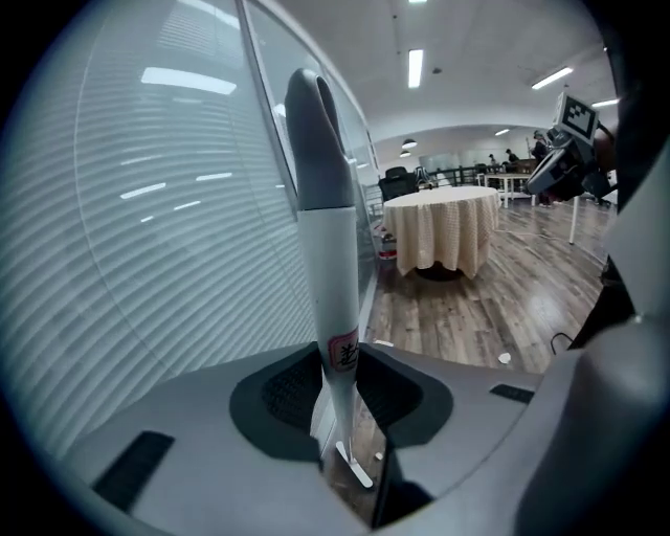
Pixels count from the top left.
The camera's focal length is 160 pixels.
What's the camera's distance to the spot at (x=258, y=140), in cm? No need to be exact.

38 cm

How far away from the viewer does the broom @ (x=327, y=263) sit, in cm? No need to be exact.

7 cm

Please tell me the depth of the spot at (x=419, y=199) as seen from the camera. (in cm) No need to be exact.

114 cm

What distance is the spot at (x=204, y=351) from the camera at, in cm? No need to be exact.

23 cm

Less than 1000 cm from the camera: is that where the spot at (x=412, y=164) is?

Yes

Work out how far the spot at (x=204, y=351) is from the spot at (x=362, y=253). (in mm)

1221 mm

